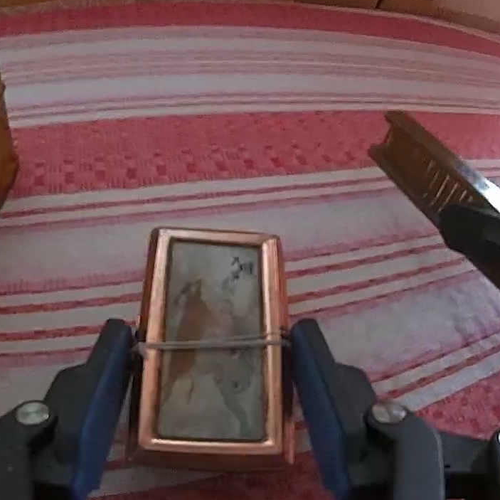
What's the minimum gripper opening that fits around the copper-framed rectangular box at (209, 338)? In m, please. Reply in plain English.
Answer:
Side to side, the width of the copper-framed rectangular box at (209, 338) is about 0.038 m.
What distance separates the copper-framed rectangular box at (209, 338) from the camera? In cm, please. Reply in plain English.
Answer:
The copper-framed rectangular box at (209, 338) has a depth from the camera of 11.4 cm.
